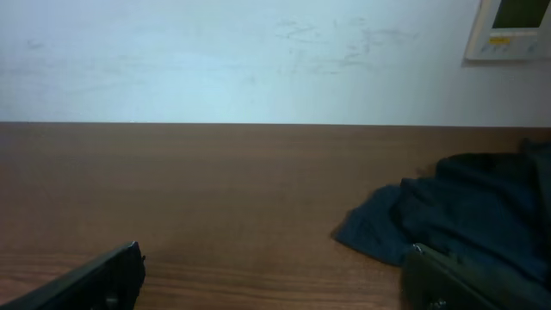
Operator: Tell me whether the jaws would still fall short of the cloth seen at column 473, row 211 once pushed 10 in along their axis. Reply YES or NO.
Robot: NO
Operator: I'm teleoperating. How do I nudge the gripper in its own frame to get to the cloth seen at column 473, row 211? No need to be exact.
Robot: 23 cm right; 12 cm down; 19 cm forward
